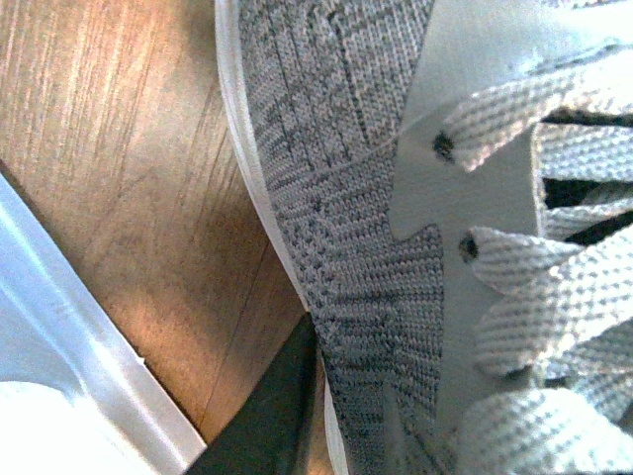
Estimate the distance that separates the point at (339, 101) and the point at (588, 102). I need it in metres. Return JSON.
Answer:
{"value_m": 0.037}
Say the depth of the point at (166, 27). I need it in metres. Return JSON.
Answer:
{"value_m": 0.093}
For my depth test, please say which of the point at (223, 116) and the point at (339, 101) is the farther object. Return JSON.
Answer:
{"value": "point at (223, 116)"}
the point at (276, 194) vs the point at (588, 102), which is further away
Return JSON.
Answer:
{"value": "point at (276, 194)"}
From where this photo was taken, how far away is the point at (371, 72), in metres? Return JSON.
Answer:
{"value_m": 0.064}
